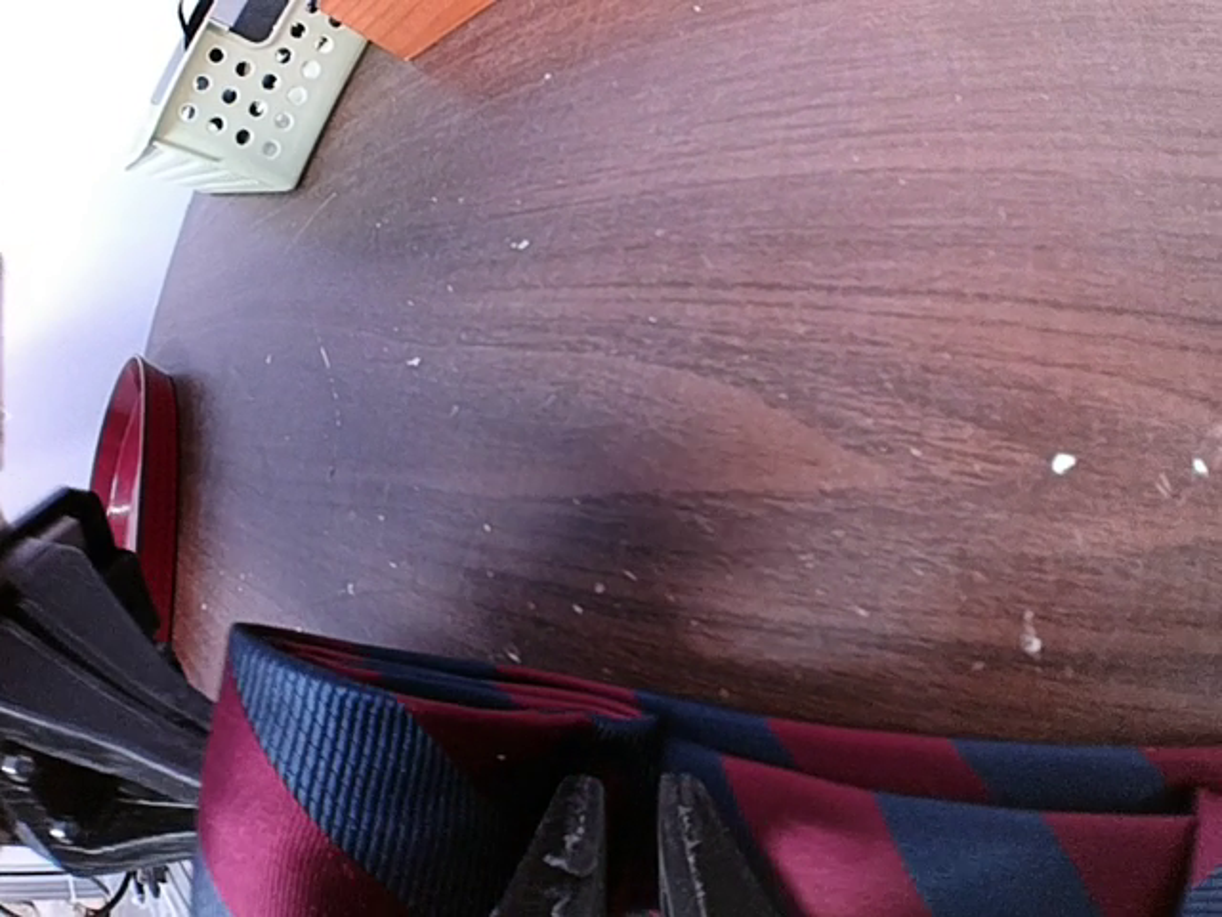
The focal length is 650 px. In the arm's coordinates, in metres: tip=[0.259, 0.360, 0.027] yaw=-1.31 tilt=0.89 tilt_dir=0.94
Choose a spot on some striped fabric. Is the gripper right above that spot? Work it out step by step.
Striped fabric: pixel (379, 782)
Where the gripper would land: (629, 803)
Gap right in the image ≈ -0.008 m
Gap up in the image ≈ 0.009 m
Image right, in the arm's axes = (cos(yaw), sin(yaw)) = (cos(-1.31), sin(-1.31)) = (0.258, -0.966)
Image up, in the arm's axes = (-sin(yaw), cos(yaw)) = (0.966, 0.258)
Move = gap right × image right + gap up × image up = -0.008 × (0.258, -0.966) + 0.009 × (0.966, 0.258) = (0.007, 0.010) m
Goal = tip + move = (0.259, 0.360) + (0.007, 0.010) = (0.266, 0.370) m
Distance to move = √(0.007² + 0.010²) = 0.012 m
Lined up (within 0.02 m)? 0.012 < 0.02, so yes
